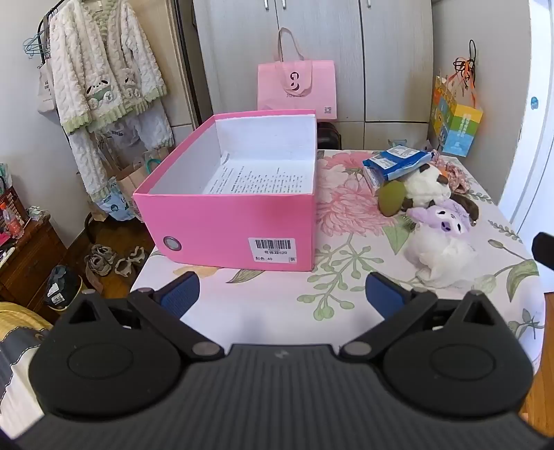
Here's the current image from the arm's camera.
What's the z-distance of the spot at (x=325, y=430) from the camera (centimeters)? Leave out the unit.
3.5
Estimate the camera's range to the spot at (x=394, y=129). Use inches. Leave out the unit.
44.8
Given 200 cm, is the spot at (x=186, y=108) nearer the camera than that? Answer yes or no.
Yes.
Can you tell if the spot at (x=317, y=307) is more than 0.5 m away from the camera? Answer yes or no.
No.
